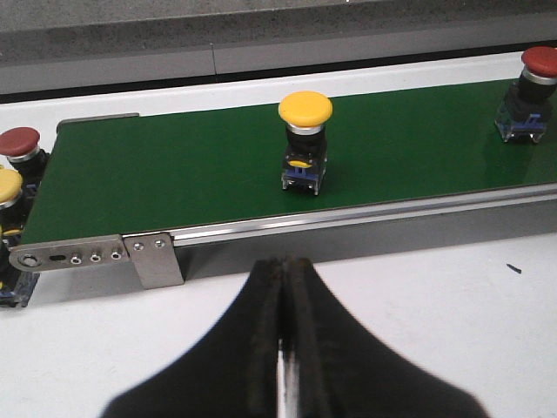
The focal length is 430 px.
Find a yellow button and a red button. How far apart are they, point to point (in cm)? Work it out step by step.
Yellow button: pixel (305, 109), depth: about 30.1 cm
Red button: pixel (18, 141), depth: about 38.9 cm
Offset in the image plane: about 25.4 cm
Depth offset = 38.9 - 30.1 = 8.8 cm
Distance = sqrt(offset in the image plane^2 + depth offset^2) = sqrt(25.4^2 + 8.8^2) = 26.9 cm
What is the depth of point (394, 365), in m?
0.067
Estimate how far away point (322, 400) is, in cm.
6.1
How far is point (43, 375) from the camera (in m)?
0.315
